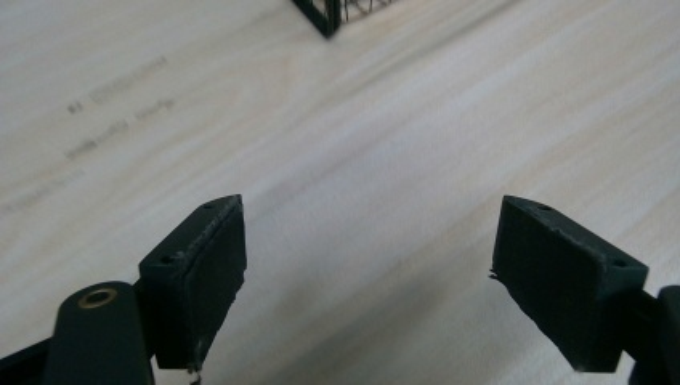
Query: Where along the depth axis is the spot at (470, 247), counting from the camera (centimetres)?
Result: around 13.0cm
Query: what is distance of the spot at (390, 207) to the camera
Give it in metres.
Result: around 0.137m
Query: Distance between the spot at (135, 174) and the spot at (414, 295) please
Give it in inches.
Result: around 4.9in
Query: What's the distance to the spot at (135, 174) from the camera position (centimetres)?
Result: around 14.9cm
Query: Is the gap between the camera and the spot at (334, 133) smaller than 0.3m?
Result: yep
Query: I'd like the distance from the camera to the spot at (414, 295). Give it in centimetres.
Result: around 12.5cm
